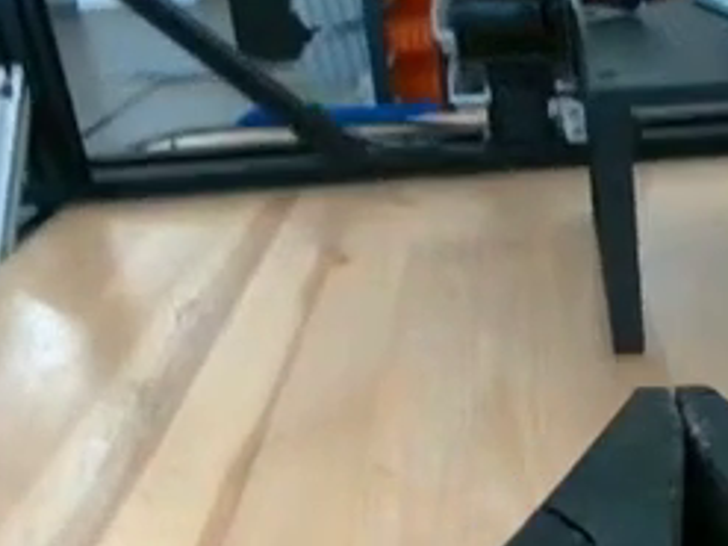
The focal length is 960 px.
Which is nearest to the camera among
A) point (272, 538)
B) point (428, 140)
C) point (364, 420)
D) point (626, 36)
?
point (272, 538)

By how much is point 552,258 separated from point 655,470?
1.691 feet

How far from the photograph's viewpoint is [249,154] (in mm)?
814

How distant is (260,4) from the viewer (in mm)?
4356

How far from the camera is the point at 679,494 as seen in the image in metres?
0.075

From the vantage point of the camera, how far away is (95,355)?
0.560 meters

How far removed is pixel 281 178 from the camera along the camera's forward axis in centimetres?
78.0

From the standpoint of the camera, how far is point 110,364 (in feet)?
1.791

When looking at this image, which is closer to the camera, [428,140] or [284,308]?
[284,308]

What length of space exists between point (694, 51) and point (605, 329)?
0.151 meters

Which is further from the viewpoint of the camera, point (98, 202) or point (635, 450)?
point (98, 202)

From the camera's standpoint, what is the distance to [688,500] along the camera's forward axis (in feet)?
0.267

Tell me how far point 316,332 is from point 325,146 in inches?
10.07

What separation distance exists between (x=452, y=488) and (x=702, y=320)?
179 mm

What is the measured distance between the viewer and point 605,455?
3.25 inches

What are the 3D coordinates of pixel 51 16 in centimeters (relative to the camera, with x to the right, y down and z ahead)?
(-22.5, -19.1, 77.3)

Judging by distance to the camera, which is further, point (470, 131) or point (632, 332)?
point (470, 131)

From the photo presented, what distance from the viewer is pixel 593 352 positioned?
47.3 centimetres

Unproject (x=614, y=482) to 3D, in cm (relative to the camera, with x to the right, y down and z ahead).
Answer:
(2.1, 1.7, 7.7)

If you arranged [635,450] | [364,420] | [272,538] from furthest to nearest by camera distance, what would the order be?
[364,420] > [272,538] > [635,450]

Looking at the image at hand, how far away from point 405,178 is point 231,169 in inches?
5.39

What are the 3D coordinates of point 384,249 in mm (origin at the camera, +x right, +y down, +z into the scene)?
(16, -15, 639)

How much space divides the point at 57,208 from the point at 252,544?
1.603 feet
